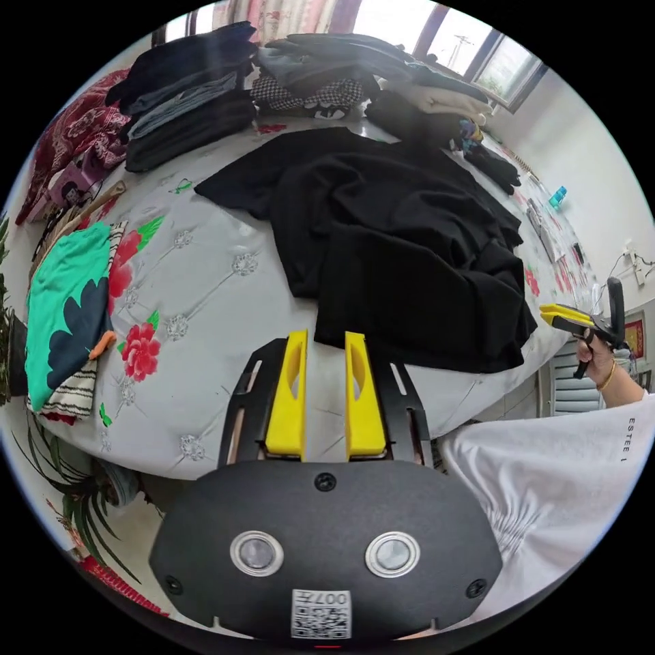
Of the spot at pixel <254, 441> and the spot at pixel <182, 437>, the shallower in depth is the spot at pixel <254, 441>.
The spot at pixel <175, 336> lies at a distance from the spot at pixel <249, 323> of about 101 mm.
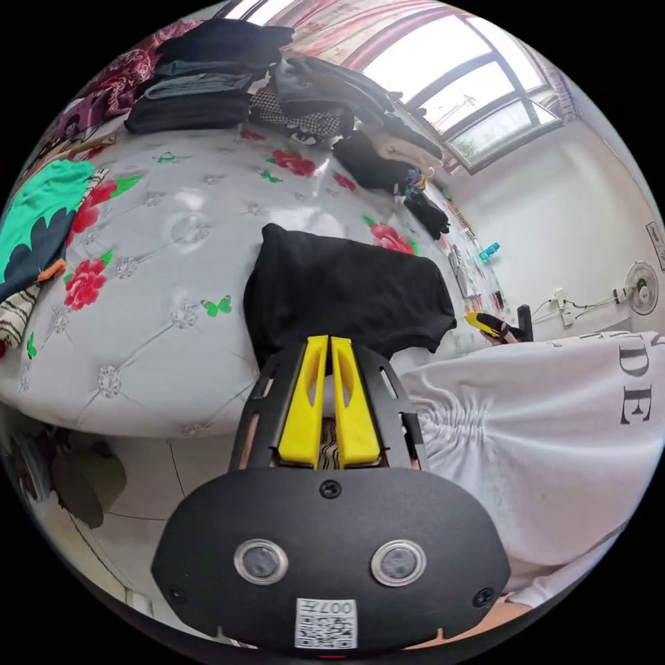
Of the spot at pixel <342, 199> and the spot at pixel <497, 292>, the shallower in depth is the spot at pixel <342, 199>.
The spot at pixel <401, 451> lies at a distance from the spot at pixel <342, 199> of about 557 mm.
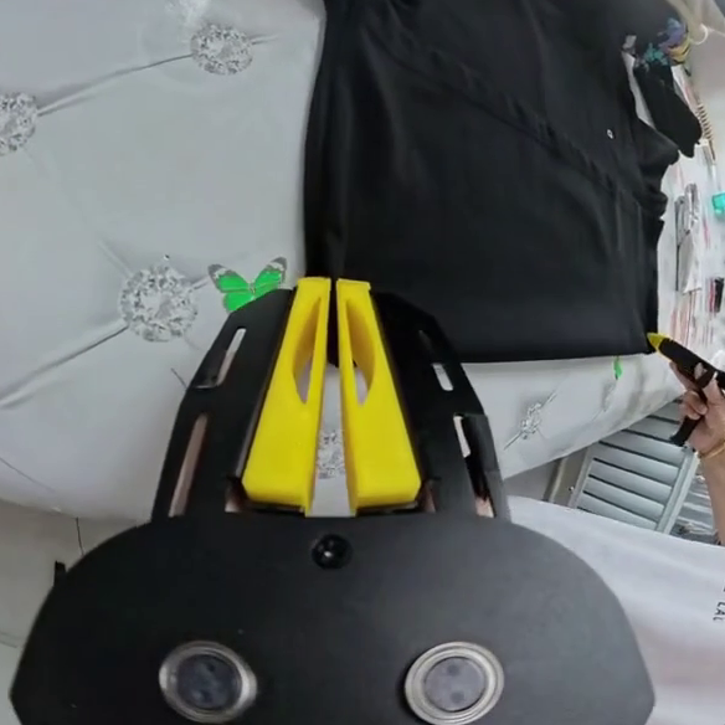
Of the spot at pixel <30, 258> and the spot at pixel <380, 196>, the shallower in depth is the spot at pixel <30, 258>.
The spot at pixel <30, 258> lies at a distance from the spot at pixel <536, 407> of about 381 mm.
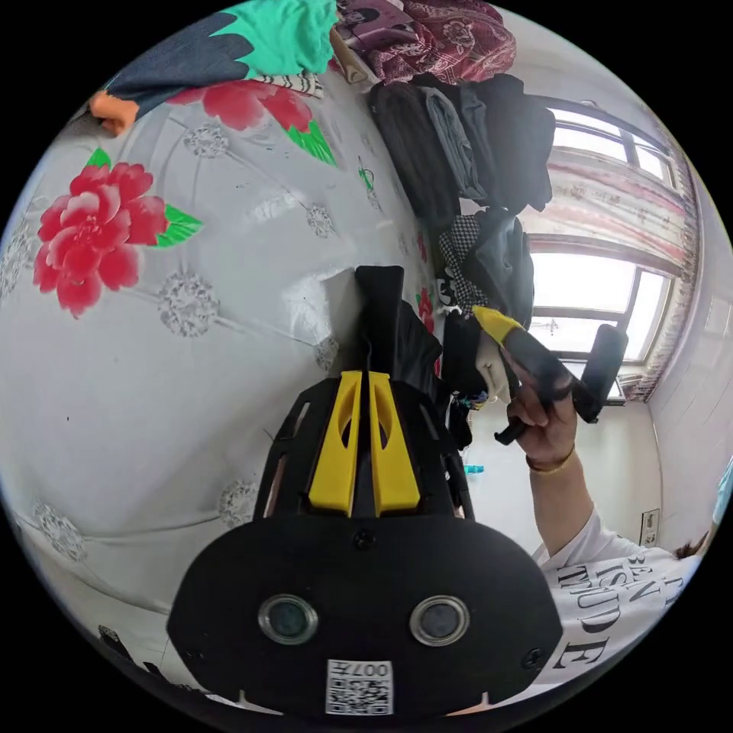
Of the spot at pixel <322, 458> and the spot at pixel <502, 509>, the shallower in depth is the spot at pixel <322, 458>.
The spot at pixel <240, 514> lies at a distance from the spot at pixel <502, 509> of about 2296 mm.
